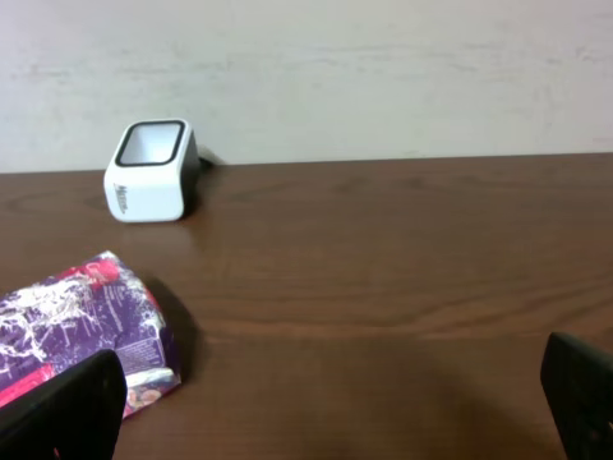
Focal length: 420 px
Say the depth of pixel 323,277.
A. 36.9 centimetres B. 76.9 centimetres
A
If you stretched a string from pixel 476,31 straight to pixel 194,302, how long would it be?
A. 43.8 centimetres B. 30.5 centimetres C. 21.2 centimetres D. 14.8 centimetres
A
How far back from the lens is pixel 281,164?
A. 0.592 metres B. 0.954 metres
A
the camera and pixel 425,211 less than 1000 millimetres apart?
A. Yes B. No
A
